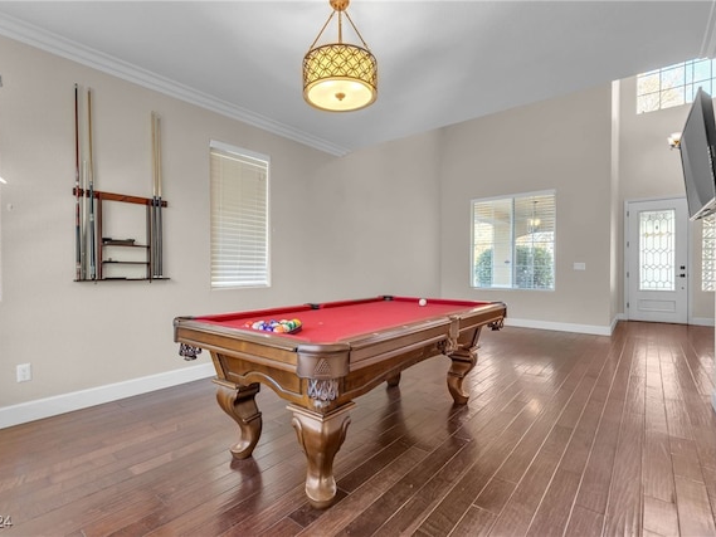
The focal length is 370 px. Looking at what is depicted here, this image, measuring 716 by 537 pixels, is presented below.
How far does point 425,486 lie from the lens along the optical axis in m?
1.77

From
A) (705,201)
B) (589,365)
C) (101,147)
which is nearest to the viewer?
(705,201)

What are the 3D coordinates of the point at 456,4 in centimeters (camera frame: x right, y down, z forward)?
(59, -159, 223)

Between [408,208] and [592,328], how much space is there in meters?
3.46

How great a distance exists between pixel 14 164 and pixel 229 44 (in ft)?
5.45

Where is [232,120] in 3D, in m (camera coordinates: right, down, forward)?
(-1.28, -1.50, 3.66)

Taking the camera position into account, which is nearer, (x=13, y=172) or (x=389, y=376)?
(x=389, y=376)

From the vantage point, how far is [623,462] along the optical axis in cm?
203

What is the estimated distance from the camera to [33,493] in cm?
164

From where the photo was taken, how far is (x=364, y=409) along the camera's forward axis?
275 cm

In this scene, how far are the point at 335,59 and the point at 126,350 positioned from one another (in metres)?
2.68

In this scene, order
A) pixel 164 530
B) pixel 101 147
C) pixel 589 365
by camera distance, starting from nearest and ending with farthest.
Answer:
pixel 164 530 < pixel 101 147 < pixel 589 365

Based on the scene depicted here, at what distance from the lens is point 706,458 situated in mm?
2071

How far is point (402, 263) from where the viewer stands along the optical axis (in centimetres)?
629

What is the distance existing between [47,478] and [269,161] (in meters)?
3.23

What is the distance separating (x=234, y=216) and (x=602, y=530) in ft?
11.6

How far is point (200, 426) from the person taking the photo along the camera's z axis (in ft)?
7.83

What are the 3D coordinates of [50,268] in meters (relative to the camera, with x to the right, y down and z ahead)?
(-2.19, 0.00, 2.52)

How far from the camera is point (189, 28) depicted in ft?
7.92

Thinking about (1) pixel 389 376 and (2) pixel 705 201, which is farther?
(2) pixel 705 201

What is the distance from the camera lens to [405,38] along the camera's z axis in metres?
2.55

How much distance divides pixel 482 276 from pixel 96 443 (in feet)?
20.7

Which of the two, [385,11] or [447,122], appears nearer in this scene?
[385,11]
